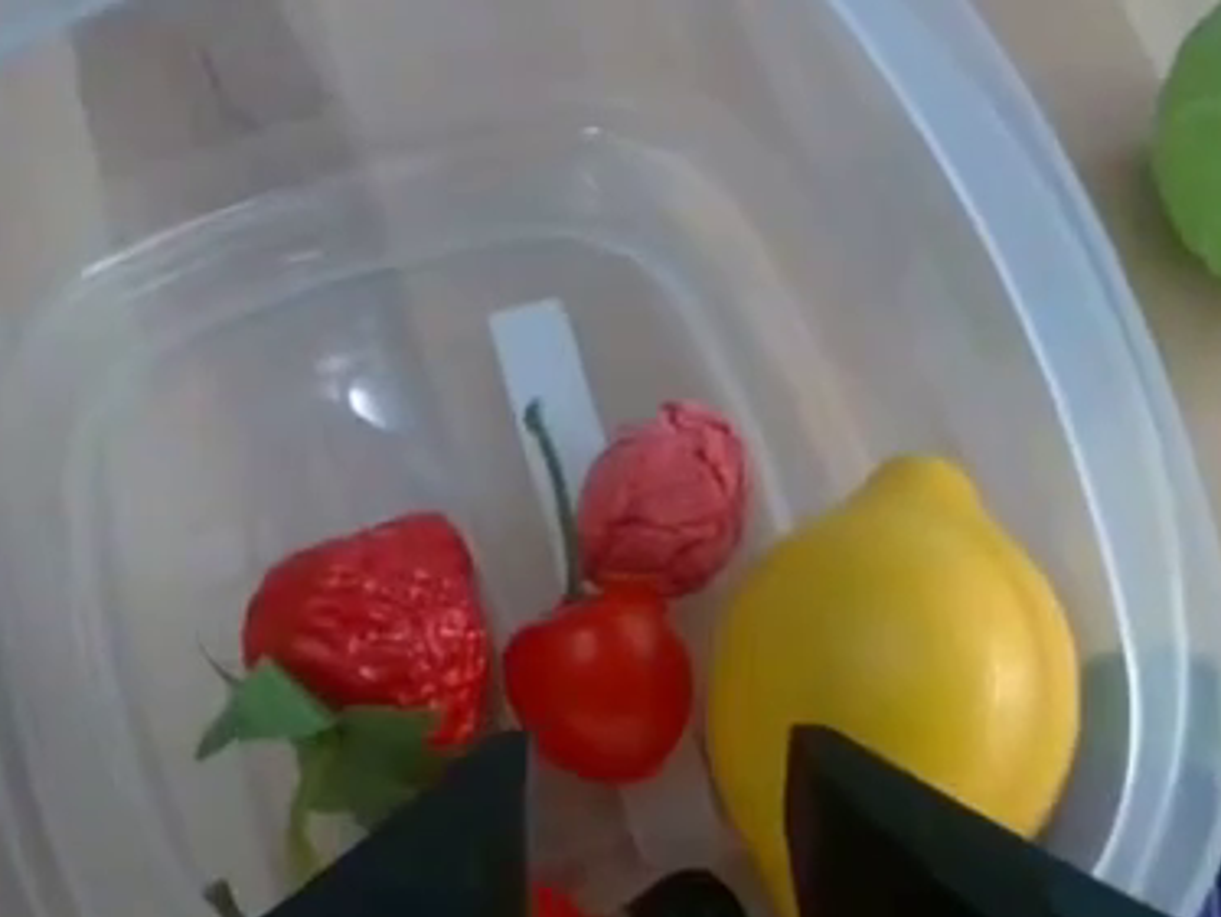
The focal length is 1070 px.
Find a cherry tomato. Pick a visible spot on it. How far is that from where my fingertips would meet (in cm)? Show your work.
Where the fingertips would meet: pixel (674, 775), depth ≈ 10.9 cm
Cherry tomato: pixel (602, 680), depth ≈ 12.5 cm
Ahead = object depth − fingertip depth = 12.5 − 10.9 = 1.6 cm
Right of the fingertips ≈ -0.7 cm
Down from the fingertips ≈ -0.8 cm
Distance = √(ahead² + right² + down²) = √(1.6² + (-0.7)² + (-0.8)²) = 1.9 cm
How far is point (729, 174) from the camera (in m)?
0.18
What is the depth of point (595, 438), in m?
0.17
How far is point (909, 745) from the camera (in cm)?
11.0
